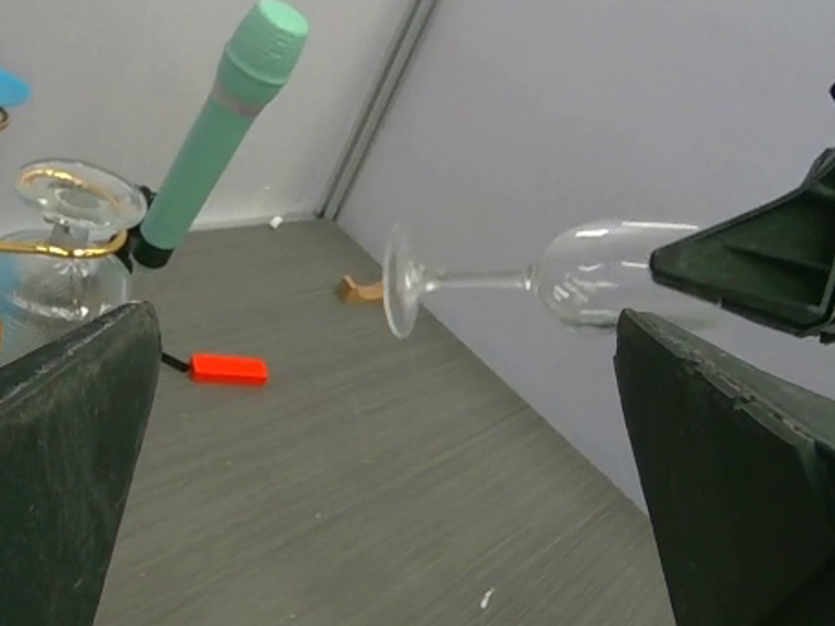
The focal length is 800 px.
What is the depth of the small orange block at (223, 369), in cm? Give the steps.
Real size ~ 7.5 cm
Opposite edges: (191, 367), (266, 372)
Size in the image = sqrt((266 - 191)**2 + (372 - 367)**2) = 75 px
Depth = focal length * real size / size in the image = 800 * 7.5 / 75 = 80.0 cm
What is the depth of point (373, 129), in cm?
114.2
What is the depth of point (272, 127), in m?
1.027
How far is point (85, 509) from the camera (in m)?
0.113
